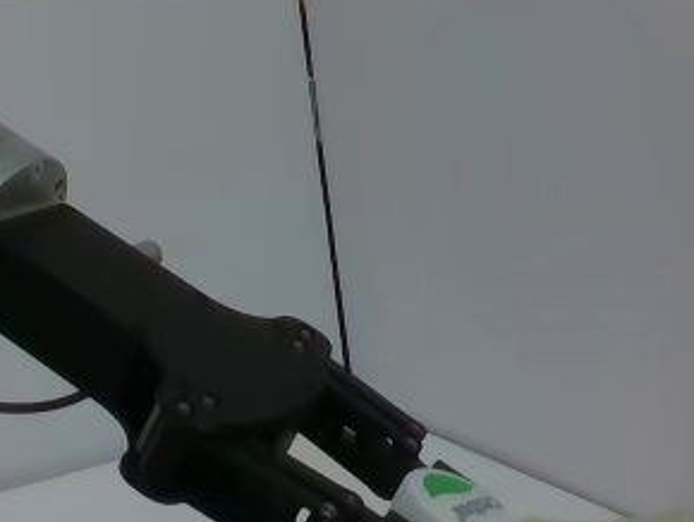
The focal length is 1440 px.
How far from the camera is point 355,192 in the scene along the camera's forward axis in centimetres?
97.5

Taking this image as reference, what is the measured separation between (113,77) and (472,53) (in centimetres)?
24.5

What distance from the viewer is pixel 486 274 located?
2.812 ft

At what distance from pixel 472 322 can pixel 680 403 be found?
0.18 m

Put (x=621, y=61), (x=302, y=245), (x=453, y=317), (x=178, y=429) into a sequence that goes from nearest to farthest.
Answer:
(x=178, y=429), (x=621, y=61), (x=453, y=317), (x=302, y=245)

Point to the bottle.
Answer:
[446, 508]

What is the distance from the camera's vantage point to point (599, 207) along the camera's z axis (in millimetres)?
751

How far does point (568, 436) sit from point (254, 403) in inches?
17.23

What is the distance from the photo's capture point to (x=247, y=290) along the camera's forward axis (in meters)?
0.99

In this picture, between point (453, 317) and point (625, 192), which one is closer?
point (625, 192)

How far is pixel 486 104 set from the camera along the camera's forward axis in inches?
32.27

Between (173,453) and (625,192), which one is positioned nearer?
(173,453)

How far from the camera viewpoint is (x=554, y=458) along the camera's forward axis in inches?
32.99

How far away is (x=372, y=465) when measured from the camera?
0.45m

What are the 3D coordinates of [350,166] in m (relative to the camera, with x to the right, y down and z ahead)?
(0.003, -0.063, 0.974)

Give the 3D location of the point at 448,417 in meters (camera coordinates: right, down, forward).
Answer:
(0.063, 0.098, 0.932)

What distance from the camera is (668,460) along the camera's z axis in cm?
74.9

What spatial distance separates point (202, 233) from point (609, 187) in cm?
32.3
